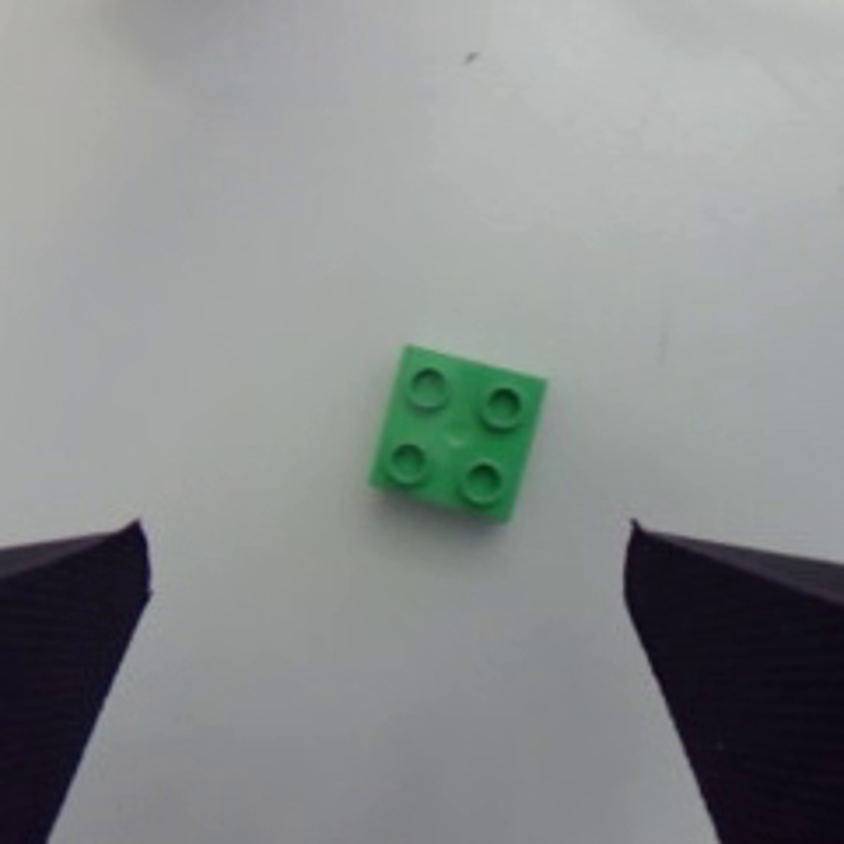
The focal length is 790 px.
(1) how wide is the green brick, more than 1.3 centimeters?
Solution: Yep
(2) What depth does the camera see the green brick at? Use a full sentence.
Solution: Relative to the camera, the green brick sits at a depth of 16.5 centimeters.
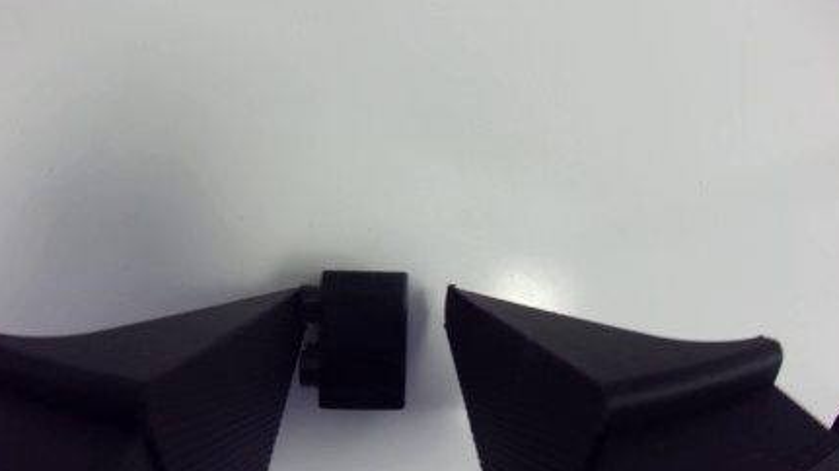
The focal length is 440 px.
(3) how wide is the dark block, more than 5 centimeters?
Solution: Nope
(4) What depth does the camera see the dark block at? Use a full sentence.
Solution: Relative to the camera, the dark block sits at a depth of 10.7 centimeters.
